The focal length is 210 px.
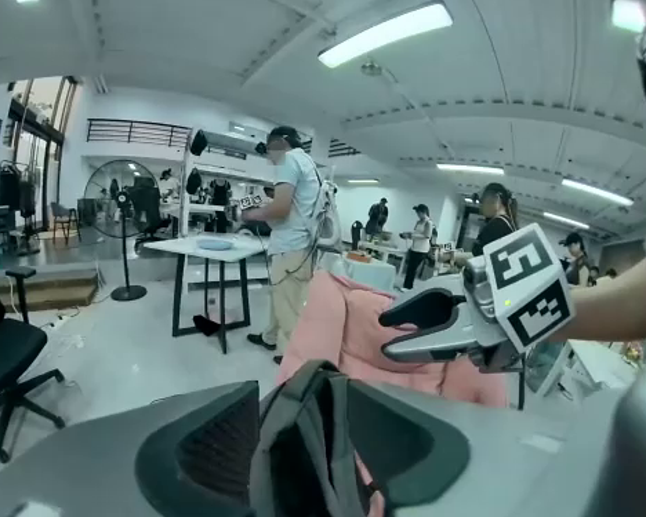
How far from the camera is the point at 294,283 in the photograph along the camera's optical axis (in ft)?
3.839

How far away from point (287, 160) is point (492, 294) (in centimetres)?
107.7

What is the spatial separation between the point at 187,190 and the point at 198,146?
0.481 meters

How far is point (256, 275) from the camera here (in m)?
2.886

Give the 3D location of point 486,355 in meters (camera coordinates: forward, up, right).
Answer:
(0.169, -0.093, 0.168)

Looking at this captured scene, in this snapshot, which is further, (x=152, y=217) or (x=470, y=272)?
(x=152, y=217)

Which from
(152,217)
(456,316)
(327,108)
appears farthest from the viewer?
(327,108)

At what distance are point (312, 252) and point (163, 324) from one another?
1481 mm

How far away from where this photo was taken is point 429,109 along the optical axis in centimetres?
254.5

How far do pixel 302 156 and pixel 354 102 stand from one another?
8.815ft

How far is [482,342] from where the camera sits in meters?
0.150

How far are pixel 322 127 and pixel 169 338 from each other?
3.827 meters

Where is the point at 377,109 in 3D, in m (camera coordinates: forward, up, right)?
(3.007, 2.418, 0.899)

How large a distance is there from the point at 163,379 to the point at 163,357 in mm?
222

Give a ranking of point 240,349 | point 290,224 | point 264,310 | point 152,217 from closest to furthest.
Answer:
point 290,224, point 240,349, point 264,310, point 152,217

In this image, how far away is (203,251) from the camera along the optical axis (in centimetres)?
116.4

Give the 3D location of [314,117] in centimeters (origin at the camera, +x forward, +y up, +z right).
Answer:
(326.2, 242.3, -12.0)

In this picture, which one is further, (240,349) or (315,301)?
(240,349)

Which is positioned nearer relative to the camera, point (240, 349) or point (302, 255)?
point (302, 255)

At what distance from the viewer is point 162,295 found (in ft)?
6.291

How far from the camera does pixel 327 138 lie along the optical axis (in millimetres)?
3570

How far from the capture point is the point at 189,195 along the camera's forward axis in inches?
75.99

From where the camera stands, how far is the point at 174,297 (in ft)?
4.261
